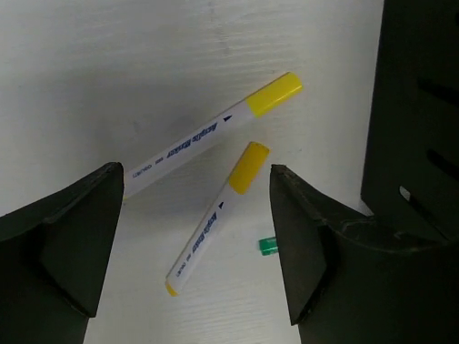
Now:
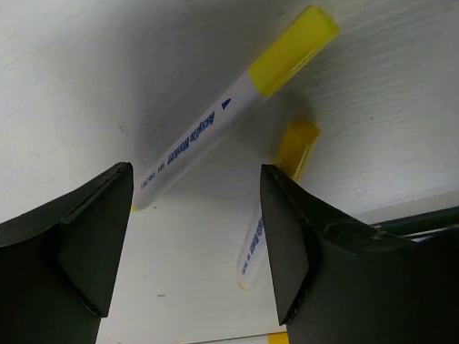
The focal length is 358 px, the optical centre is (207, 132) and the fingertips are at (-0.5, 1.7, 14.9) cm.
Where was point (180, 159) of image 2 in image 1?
[181, 154]
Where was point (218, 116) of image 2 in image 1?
[220, 126]
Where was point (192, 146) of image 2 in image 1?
[193, 145]
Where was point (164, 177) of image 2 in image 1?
[158, 169]
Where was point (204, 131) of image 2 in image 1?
[206, 135]
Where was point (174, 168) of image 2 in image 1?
[172, 161]
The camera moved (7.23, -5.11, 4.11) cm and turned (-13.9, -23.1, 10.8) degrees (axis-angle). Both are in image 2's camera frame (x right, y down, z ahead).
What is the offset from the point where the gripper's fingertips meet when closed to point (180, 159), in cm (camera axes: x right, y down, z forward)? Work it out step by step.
Same point in image 1: (181, 154)
Lens distortion: small
Without the rotation = (181, 154) rotated by (13.9, 23.1, -10.8) degrees = (327, 55)
Shift in x = 327 - 180 = 147 px
Pixels from centre = 327 - 207 = 120 px
Depth = (focal length * move right - pixels from centre * move ahead) / shift = (358 * 7.23 - 120 * 4.11) / 147 = (2588.34 - 493.2) / 147 = 2095.14 / 147 = 14.3 cm
Right of the camera = (x - centre x) * depth / focal length = (180 - 207) * 14.3 / 358 = -1.1 cm
Down from the camera = (y - centre y) * depth / focal length = (159 - 132) * 14.3 / 358 = 1.1 cm
From the fingertips = (right, down, depth) - fingertips = (-1.1, 1.1, 14.3) - (-0.5, 1.7, 14.9) = (-0.6, -0.6, -0.6) cm
Between the fingers? yes
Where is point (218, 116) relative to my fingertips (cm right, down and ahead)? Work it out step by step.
Same point in image 1: (220, 126)
Lens distortion: small
Without the rotation = (220, 126) rotated by (13.9, 23.1, -10.8) degrees = (368, 13)
Shift in x = 368 - 218 = 150 px
Pixels from centre = 368 - 207 = 161 px
Depth = (focal length * move right - pixels from centre * move ahead) / shift = (358 * 7.23 - 161 * 4.11) / 150 = (2588.34 - 661.71) / 150 = 1926.63 / 150 = 12.8 cm
Right of the camera = (x - centre x) * depth / focal length = (218 - 207) * 12.8 / 358 = 0.4 cm
Down from the camera = (y - centre y) * depth / focal length = (116 - 132) * 12.8 / 358 = -0.6 cm
From the fingertips = (right, down, depth) - fingertips = (0.4, -0.6, 12.8) - (-0.5, 1.7, 14.9) = (0.9, -2.3, -2.1) cm
Between the fingers? no
